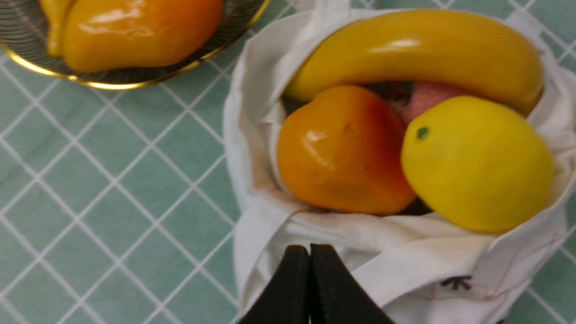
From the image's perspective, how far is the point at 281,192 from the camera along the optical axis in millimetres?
255

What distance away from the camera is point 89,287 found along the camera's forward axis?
0.989ft

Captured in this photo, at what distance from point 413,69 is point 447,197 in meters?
0.076

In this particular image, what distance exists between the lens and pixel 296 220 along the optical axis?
0.785ft

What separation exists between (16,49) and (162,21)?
0.410ft

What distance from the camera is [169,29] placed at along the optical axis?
27.0cm

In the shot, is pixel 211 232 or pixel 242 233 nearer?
pixel 242 233

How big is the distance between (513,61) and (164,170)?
24.3 centimetres

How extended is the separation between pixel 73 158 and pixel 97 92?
0.053 m

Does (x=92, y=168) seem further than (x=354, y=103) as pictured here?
Yes

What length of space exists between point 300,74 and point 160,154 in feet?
0.408

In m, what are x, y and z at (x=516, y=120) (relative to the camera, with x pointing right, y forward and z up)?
(0.121, 0.216, 0.024)

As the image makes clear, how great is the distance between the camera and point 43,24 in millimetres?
309

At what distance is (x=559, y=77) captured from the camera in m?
0.260

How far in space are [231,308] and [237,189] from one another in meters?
0.098

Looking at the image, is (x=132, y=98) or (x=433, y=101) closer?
(x=433, y=101)

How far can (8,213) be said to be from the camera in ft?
0.997

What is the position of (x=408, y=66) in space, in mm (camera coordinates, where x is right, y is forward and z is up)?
(70, 237, 57)

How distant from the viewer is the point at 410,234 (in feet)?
0.781

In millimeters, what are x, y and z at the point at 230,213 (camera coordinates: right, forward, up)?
(-44, 310, -36)

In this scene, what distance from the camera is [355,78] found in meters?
0.253
